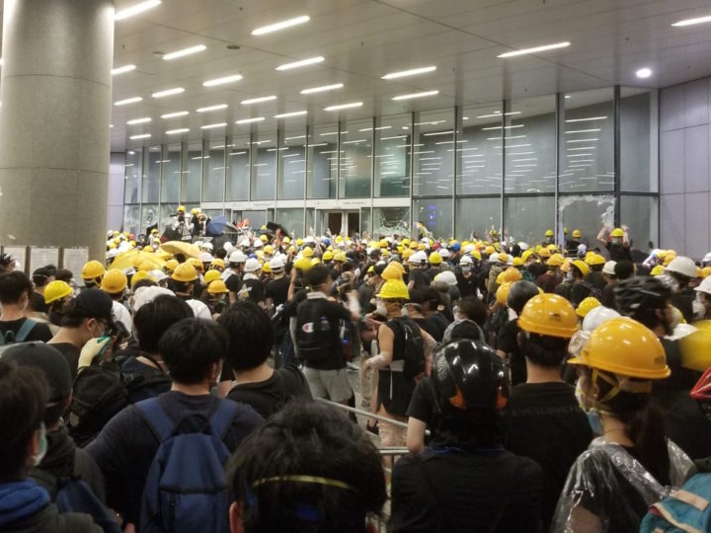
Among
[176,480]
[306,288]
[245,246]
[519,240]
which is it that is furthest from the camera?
[519,240]

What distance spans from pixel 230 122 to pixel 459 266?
20011 millimetres

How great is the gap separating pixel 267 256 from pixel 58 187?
6.14 m

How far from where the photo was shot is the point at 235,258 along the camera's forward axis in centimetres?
1132

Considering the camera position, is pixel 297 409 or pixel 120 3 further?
pixel 120 3

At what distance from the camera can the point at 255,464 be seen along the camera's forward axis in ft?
4.83

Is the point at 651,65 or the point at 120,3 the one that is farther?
the point at 651,65

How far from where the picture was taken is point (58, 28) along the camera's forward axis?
33.0ft

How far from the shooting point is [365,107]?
2615 cm

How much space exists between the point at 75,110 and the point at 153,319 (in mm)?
8006

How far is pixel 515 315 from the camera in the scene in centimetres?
645

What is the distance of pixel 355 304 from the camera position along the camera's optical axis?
794cm

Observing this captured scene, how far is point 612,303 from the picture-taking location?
6.54m

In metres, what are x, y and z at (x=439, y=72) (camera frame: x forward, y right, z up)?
(20.41, 2.63, 6.07)

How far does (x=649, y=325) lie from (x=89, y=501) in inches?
143

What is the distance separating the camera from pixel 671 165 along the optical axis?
73.5ft

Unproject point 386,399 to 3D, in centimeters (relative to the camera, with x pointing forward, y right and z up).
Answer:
(637, 30, -130)

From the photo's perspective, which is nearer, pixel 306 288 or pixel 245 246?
pixel 306 288

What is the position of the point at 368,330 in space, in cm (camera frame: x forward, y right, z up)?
(824, 16, -81)

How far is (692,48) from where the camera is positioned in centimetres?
1766

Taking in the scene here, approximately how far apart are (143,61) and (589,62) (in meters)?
13.1

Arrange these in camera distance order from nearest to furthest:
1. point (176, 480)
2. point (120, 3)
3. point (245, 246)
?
point (176, 480), point (120, 3), point (245, 246)

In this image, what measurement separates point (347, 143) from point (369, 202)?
3188 millimetres
